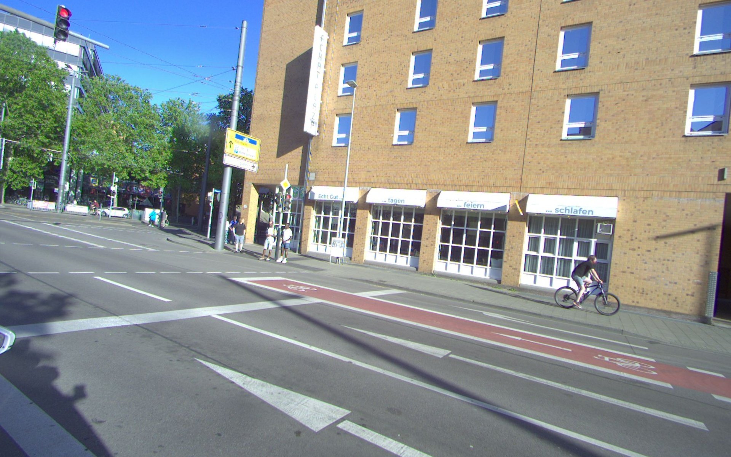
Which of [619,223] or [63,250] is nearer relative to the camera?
[63,250]

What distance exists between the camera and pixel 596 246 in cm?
1464

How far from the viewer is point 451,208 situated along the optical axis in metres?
17.1

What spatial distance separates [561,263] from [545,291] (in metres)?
1.24

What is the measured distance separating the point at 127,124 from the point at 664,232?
2504 inches

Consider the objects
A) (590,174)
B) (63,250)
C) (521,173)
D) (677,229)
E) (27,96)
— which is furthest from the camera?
(27,96)

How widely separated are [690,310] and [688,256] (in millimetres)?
1766

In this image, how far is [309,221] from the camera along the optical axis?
21.8 meters

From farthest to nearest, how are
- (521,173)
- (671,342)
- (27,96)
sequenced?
(27,96) → (521,173) → (671,342)

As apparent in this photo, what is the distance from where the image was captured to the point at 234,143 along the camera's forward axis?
64.2 ft

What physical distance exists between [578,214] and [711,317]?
5169 millimetres

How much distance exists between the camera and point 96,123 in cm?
5416

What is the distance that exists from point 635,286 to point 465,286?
6015 millimetres

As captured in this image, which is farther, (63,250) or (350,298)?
(63,250)

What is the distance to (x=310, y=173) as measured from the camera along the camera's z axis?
2190cm

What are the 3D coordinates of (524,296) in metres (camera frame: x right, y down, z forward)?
(6.05, 2.13, 14.43)

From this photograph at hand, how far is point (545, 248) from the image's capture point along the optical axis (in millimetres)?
15667

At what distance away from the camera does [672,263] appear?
13.2 meters

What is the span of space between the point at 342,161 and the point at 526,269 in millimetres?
10874

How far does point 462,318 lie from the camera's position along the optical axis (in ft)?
29.8

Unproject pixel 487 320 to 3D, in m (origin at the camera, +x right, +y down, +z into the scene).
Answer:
(3.01, 1.95, 9.35)

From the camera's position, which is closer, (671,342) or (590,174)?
(671,342)

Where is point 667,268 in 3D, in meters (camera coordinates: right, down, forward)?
(10.62, 1.02, 13.26)
